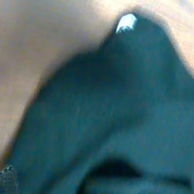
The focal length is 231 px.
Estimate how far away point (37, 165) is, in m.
0.19
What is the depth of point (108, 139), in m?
0.22
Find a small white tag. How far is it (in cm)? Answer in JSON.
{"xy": [126, 24], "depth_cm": 24.9}
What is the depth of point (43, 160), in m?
0.20
